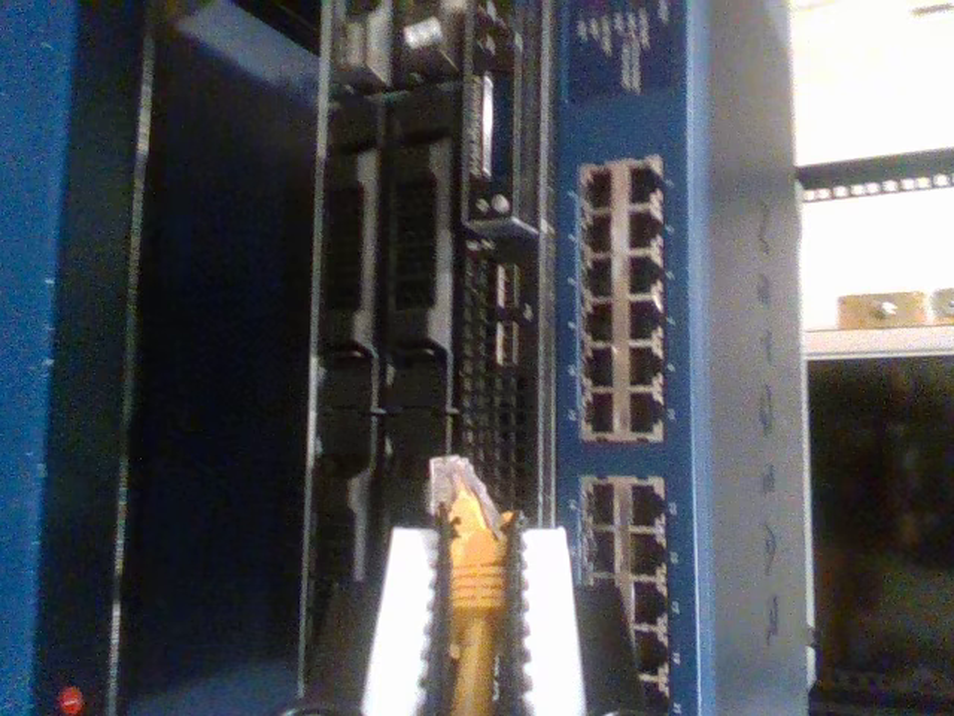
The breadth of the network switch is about 1.0 in.
